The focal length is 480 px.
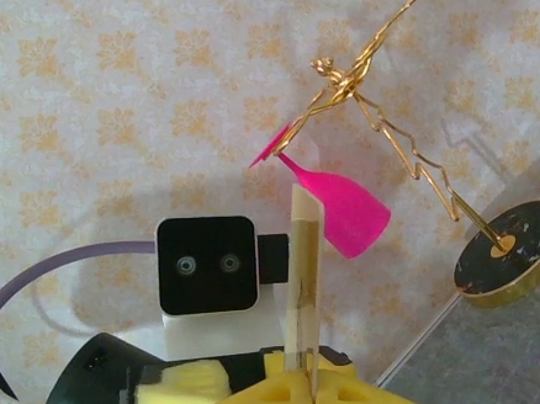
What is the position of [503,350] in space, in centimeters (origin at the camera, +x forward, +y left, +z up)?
(46.0, -23.5, -15.0)

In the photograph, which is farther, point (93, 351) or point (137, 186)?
point (137, 186)

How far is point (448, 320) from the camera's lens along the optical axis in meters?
0.577

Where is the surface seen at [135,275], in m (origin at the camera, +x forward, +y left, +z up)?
(0.589, 0.159, -0.088)

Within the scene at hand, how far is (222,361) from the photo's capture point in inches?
7.66

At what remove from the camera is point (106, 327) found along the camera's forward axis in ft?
1.932

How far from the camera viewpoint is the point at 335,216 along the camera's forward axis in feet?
1.850

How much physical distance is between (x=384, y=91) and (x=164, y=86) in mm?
291

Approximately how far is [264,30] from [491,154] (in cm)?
36.7

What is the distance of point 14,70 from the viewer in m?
0.582

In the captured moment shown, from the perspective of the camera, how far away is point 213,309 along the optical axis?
20.7 centimetres

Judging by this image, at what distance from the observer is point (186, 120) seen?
24.20 inches

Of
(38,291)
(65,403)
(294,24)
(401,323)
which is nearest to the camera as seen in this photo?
(65,403)

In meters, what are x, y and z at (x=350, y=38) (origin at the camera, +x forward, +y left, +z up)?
(0.647, -0.110, 0.220)

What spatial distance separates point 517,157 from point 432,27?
227mm

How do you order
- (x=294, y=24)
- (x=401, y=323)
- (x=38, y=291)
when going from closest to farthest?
(x=38, y=291), (x=294, y=24), (x=401, y=323)

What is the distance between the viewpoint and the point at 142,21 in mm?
598

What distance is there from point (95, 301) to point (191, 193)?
17.0cm

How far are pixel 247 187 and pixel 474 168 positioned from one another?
33.0 cm

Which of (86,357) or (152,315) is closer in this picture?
(86,357)

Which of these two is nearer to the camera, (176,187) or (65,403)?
(65,403)

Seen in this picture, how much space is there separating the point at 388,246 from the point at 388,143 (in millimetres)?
148

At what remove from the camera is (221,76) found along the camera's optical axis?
2.023 feet
